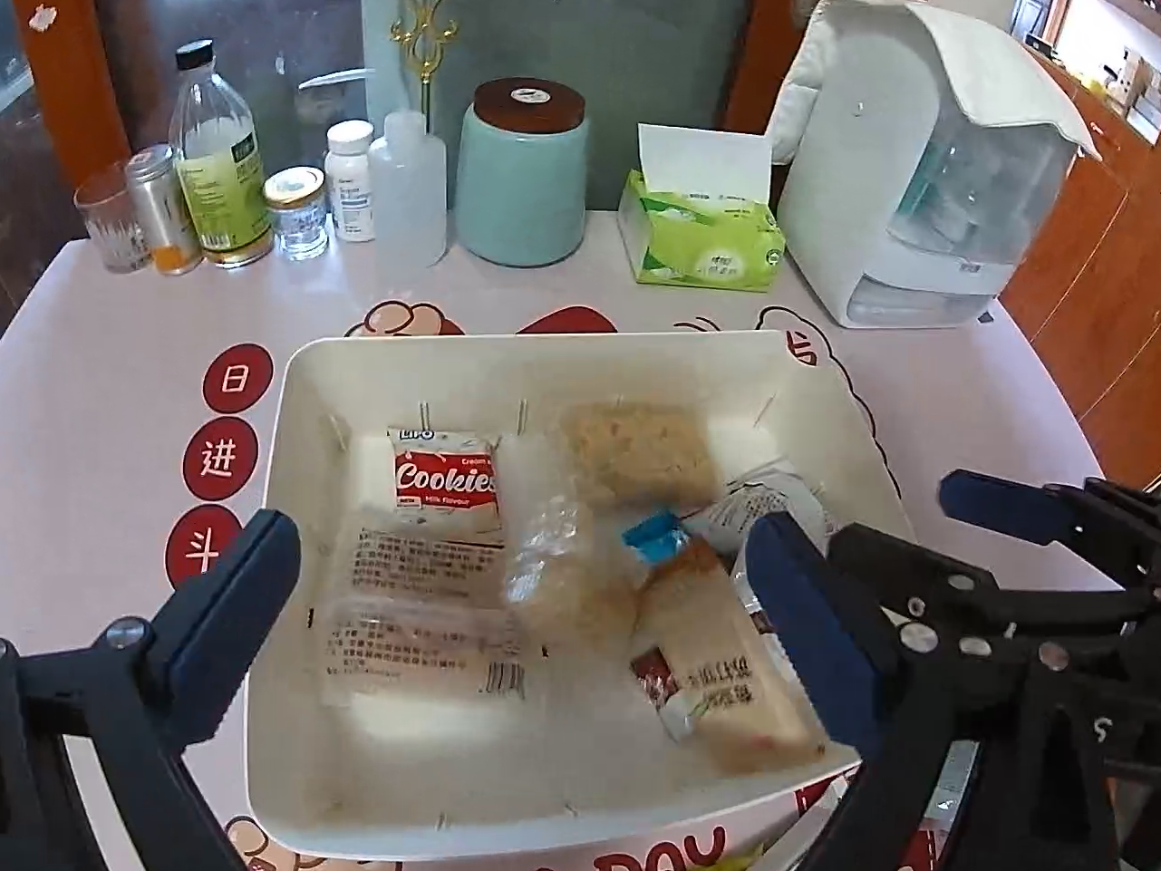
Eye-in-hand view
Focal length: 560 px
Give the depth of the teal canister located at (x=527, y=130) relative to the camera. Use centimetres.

About 38.0 centimetres

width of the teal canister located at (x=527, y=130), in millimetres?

About 100 millimetres

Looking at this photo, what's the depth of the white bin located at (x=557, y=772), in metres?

About 0.223 metres

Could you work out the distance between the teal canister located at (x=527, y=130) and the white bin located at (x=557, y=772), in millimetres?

About 404 millimetres

